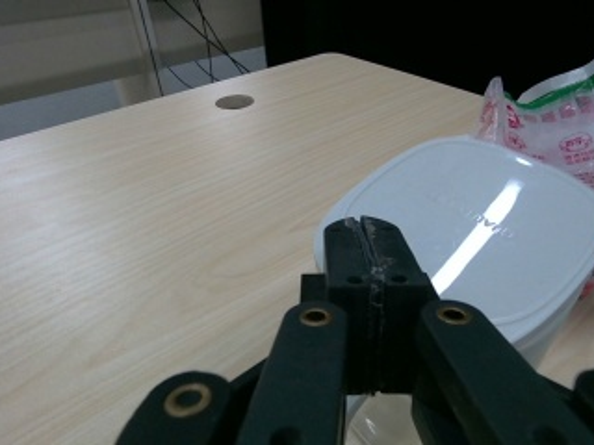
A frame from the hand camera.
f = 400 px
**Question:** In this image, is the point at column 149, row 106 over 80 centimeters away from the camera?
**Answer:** no

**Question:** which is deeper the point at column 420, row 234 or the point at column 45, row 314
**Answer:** the point at column 45, row 314

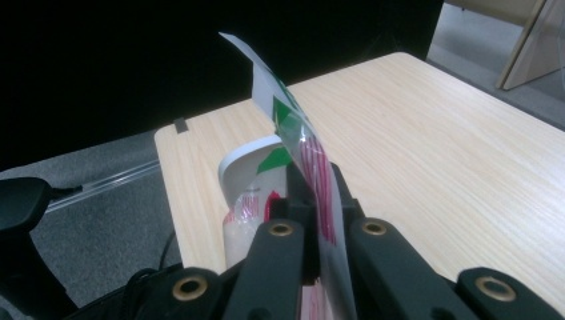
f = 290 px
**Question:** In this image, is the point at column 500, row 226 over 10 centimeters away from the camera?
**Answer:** yes

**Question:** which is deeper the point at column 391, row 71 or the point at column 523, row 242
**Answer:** the point at column 391, row 71

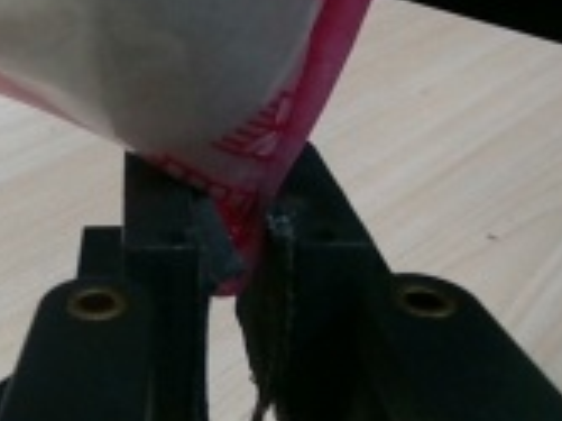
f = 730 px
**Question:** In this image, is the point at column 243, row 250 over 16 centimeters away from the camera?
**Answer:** no

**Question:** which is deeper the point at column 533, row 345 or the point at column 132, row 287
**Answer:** the point at column 533, row 345

